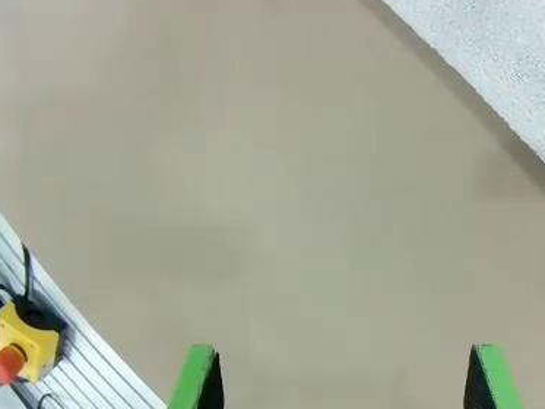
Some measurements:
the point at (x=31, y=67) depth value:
14 inches
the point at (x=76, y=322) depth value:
24 inches
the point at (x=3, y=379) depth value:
22 inches
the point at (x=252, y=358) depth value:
13 inches
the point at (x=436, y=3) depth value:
9 inches
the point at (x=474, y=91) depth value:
9 inches
